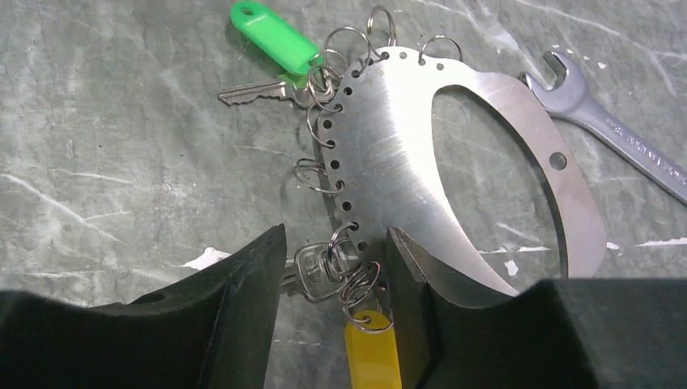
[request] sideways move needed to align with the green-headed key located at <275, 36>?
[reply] left: 1.1 inches
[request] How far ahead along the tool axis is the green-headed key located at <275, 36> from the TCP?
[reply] approximately 2.9 inches
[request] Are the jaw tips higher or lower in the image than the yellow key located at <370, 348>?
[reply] higher
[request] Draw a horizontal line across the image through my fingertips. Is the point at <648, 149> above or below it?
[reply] above
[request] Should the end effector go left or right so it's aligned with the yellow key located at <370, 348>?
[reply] right
